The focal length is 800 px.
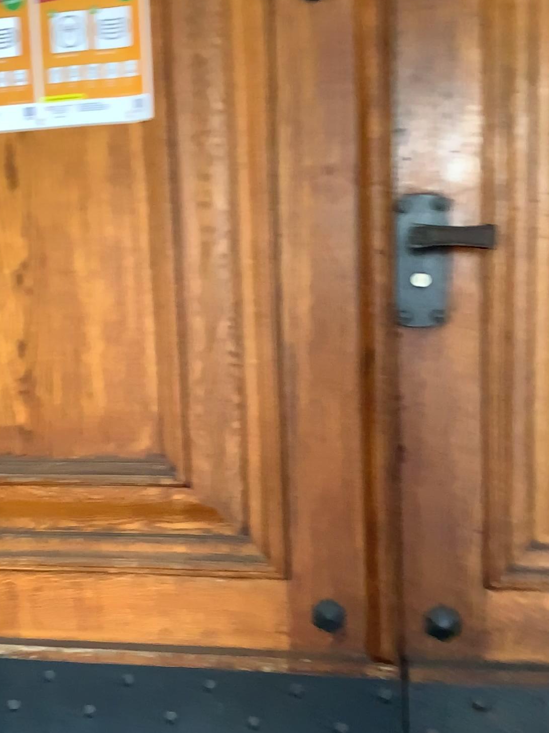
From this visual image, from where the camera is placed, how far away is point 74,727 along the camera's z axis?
60.6 inches

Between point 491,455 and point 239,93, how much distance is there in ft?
2.47

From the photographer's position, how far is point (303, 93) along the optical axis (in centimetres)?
137

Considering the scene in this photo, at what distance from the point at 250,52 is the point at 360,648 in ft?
3.50

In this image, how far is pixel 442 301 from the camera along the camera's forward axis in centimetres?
137

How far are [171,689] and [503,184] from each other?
1.09m

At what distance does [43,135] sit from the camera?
4.74ft

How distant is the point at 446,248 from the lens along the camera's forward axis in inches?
53.4

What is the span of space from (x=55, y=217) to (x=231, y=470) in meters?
0.56

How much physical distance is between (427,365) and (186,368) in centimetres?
43

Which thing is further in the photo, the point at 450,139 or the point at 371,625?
the point at 371,625

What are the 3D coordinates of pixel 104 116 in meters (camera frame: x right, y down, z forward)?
(-0.30, -0.44, 1.42)

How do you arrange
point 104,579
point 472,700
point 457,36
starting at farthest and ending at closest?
point 104,579 → point 472,700 → point 457,36

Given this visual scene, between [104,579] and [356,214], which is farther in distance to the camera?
[104,579]

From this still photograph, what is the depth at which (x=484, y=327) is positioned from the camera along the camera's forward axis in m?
1.36

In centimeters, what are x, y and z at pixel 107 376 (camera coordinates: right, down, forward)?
(-31, 2, 147)

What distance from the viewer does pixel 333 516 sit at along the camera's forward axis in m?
1.44

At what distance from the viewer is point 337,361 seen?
140 cm

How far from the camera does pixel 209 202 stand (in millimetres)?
1405

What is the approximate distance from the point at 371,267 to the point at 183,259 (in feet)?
1.09

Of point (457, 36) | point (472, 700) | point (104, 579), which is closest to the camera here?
point (457, 36)

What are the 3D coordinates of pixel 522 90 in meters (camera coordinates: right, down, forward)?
(0.40, -0.45, 1.31)

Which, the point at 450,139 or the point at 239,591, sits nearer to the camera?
the point at 450,139
